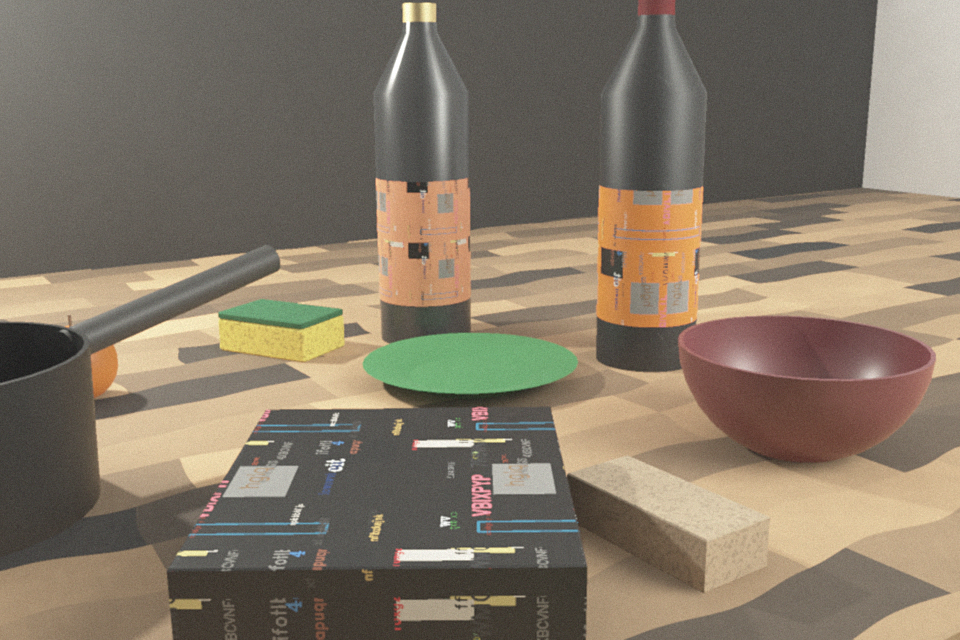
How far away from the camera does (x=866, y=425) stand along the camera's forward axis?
616 mm

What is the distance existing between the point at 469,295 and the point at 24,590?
534mm

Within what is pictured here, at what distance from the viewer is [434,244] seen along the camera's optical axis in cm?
92.0

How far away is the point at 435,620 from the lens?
41.0cm

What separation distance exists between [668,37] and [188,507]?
0.521m

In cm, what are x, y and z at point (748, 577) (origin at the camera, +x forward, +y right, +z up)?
(51.2, 13.7, -13.1)

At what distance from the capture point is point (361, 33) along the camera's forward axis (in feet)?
4.856

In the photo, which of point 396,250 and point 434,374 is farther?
point 396,250

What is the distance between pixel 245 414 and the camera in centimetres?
76.3

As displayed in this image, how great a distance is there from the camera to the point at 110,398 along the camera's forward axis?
80.3 cm

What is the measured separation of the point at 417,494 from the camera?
474 millimetres

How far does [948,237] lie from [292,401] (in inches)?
45.30

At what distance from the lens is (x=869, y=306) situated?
1.092 meters

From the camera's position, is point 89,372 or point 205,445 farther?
point 205,445

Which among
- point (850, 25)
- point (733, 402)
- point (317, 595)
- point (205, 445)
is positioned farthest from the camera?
point (850, 25)

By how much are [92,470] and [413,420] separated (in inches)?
7.79

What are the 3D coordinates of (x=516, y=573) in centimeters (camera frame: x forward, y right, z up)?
(40.5, 1.5, -10.2)
